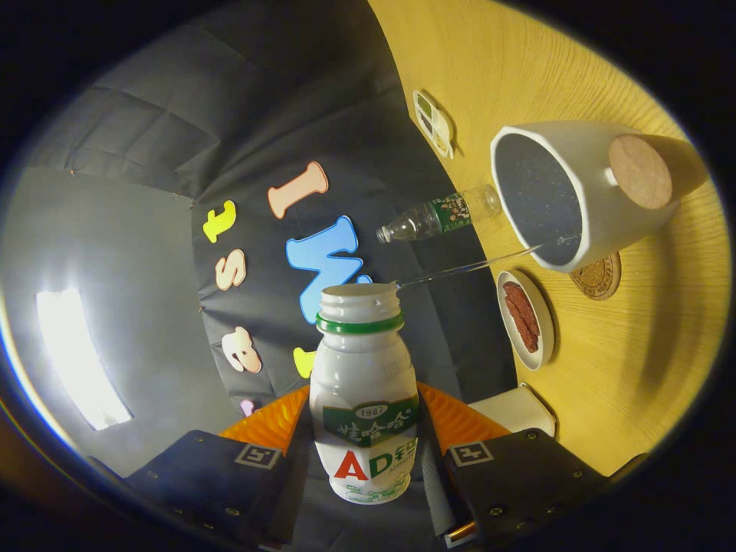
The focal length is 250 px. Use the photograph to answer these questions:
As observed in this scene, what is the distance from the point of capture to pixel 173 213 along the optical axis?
108.9cm

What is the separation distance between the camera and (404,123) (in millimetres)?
738

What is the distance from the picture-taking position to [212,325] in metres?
1.065

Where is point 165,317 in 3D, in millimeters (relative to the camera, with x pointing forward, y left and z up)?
(1018, 1094, -243)

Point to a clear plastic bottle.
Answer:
[442,217]

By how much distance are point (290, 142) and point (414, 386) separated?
1.111 metres

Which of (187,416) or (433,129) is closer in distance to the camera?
(433,129)

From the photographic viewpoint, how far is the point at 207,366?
109.4 cm

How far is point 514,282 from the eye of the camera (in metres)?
0.315

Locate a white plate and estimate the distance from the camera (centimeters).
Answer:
[524,318], 30.2 centimeters

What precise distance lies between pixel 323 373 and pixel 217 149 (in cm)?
115.5

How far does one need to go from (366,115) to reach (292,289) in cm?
81.8

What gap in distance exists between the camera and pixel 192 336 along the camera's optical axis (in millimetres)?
1086

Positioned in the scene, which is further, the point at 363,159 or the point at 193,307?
the point at 193,307

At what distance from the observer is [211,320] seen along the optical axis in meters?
1.065

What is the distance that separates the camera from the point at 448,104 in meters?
0.271

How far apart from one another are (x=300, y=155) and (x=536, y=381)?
1.099m

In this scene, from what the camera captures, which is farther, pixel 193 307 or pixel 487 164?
pixel 193 307

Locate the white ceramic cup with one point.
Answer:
(580, 192)

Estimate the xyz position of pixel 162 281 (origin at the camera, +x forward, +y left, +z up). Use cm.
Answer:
(103.7, 112.7, -2.0)
